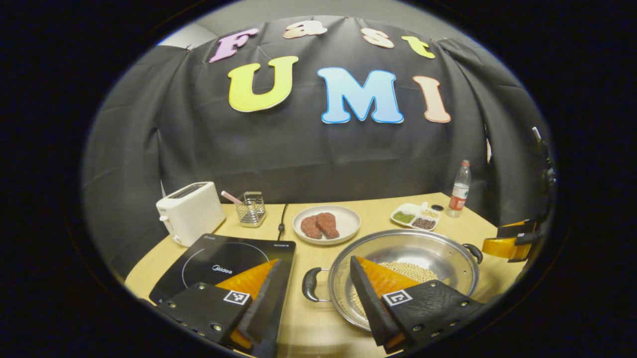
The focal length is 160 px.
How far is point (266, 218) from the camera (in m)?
0.580
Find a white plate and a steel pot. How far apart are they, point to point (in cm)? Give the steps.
White plate: pixel (348, 219), depth ≈ 52.8 cm
Steel pot: pixel (421, 247), depth ≈ 28.0 cm
Gap across the image ≈ 13.5 cm
Depth gap = 52.8 − 28.0 = 24.8 cm
Straight-line distance = √(gap across the image² + depth gap²) = √(13.5² + 24.8²) = 28.2 cm
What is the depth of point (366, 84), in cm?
56.8
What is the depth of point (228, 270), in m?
0.238
